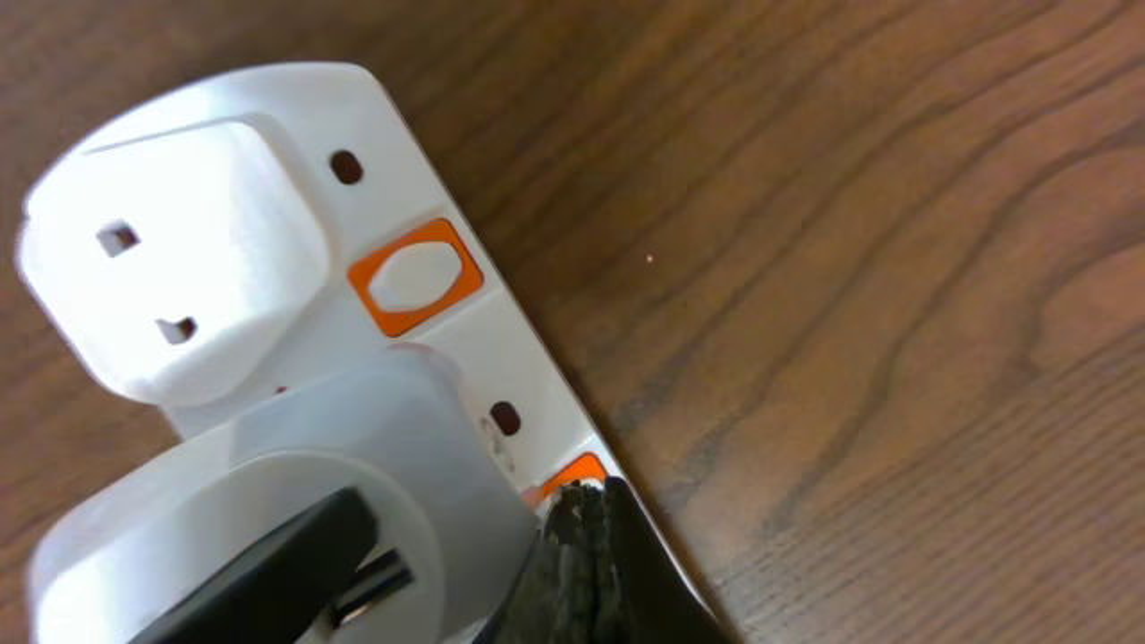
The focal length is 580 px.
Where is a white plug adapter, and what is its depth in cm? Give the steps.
Pixel: (172, 253)
Edge pixels: (62, 334), (289, 175)
Span in the image = √((289 − 62)² + (334 − 175)²) = 277 px
True span ≈ 4.7 cm
Distance = focal length × true span ÷ span in the image = 580 × 4.7 ÷ 277 = 9.8 cm
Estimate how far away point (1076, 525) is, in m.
0.14
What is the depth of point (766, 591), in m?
0.14
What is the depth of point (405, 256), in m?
0.11
